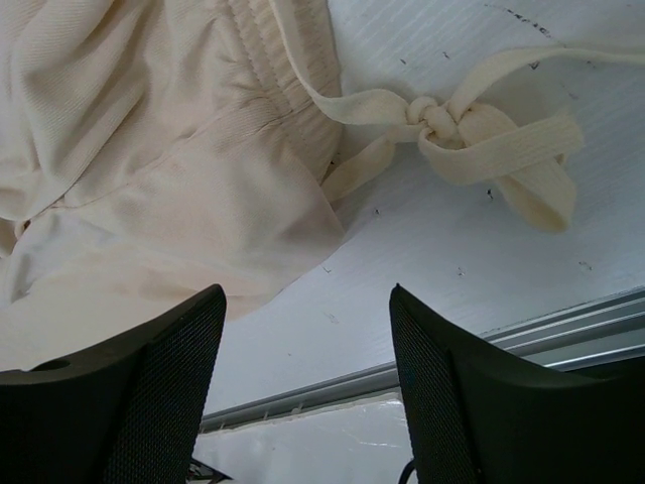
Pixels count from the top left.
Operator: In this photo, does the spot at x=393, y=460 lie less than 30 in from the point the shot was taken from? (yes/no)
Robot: yes
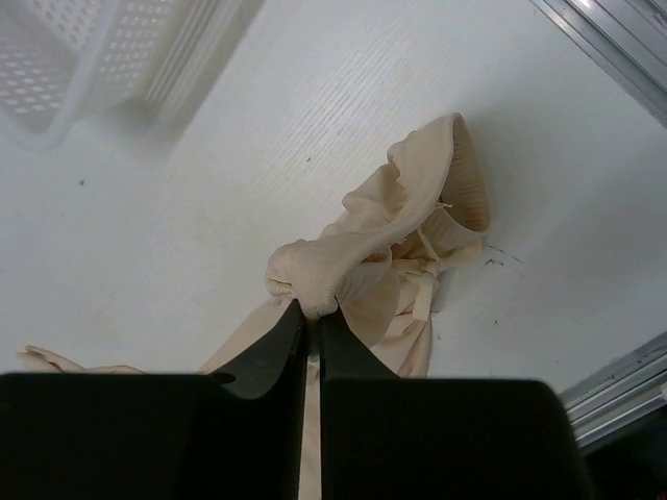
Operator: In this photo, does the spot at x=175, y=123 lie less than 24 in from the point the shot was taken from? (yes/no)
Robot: yes
